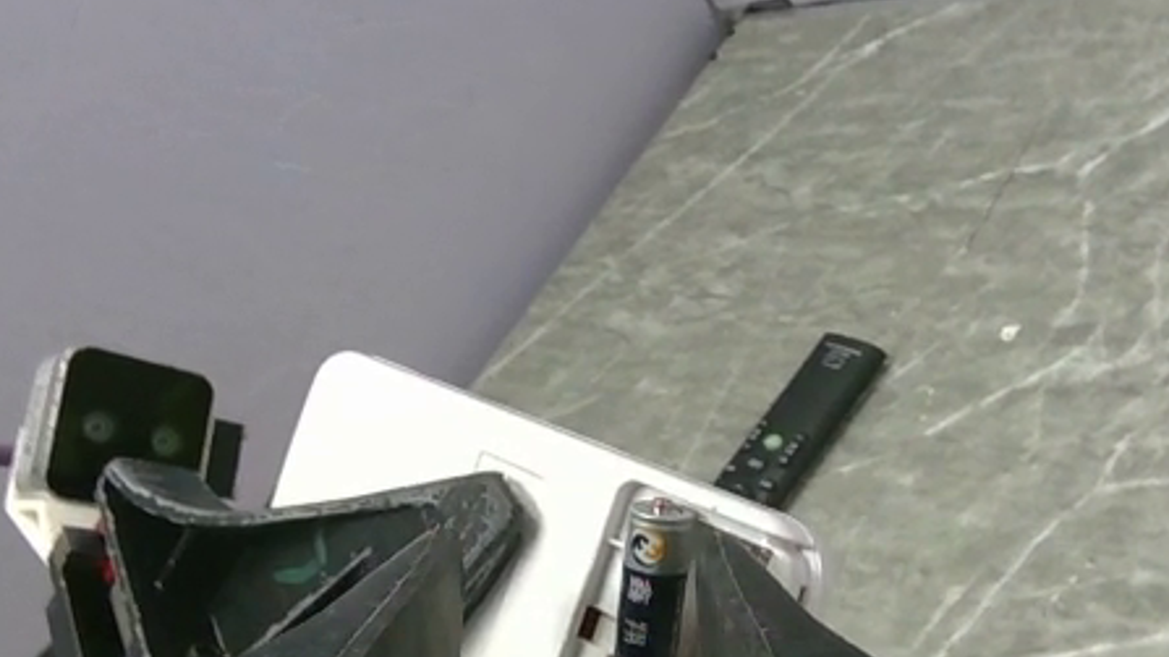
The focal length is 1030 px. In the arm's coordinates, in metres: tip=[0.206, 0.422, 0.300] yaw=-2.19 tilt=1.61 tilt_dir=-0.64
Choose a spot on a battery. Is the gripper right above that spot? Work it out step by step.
Battery: at (660, 537)
Going straight down, the gripper lands at: (627, 608)
Gap right in the picture ≈ 0.012 m
Gap up in the picture ≈ 0.002 m
Picture right, in the arm's axes = (cos(yaw), sin(yaw)) = (cos(-2.19), sin(-2.19)) = (-0.580, -0.814)
Picture up, in the arm's axes = (-sin(yaw), cos(yaw)) = (0.814, -0.580)
Move = gap right * picture right + gap up * picture up = 0.012 * (-0.580, -0.814) + 0.002 * (0.814, -0.580) = (-0.005, -0.011) m
Target = tip + move = (0.206, 0.422) + (-0.005, -0.011) = (0.201, 0.411) m
Distance to move = sqrt((-0.005)^2 + (-0.011)^2) = 0.012 m
Lined up (within 0.02 m)? 0.012 < 0.02, so yes
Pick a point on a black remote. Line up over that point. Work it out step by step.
Black remote: at (840, 370)
Going straight down, the gripper lands at: (627, 608)
Gap right in the picture ≈ -0.016 m (measured in the arm's xy plane; from this camera angle, the point appears right of the landing spot)
Gap up in the picture ≈ 0.291 m
Picture right, in the arm's axes = (cos(yaw), sin(yaw)) = (cos(-2.19), sin(-2.19)) = (-0.580, -0.814)
Picture up, in the arm's axes = (-sin(yaw), cos(yaw)) = (0.814, -0.580)
Move = gap right * picture right + gap up * picture up = -0.016 * (-0.580, -0.814) + 0.291 * (0.814, -0.580) = (0.246, -0.156) m
Target = tip + move = (0.206, 0.422) + (0.246, -0.156) = (0.452, 0.266) m
Distance to move = sqrt(0.246^2 + (-0.156)^2) = 0.291 m
Lined up before the move (within 0.02 m)? 0.291 >= 0.02, so no
